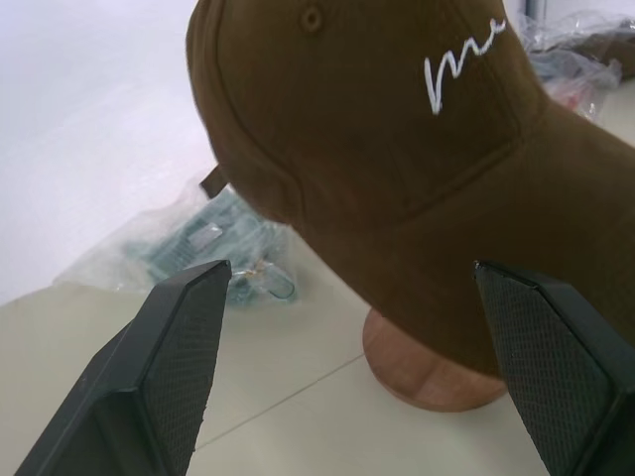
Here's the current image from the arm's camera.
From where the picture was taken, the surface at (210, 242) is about forty-eight centimetres away.
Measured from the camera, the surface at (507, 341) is nine centimetres away.
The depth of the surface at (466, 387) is thirty centimetres.
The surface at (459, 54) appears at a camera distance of twelve centimetres.
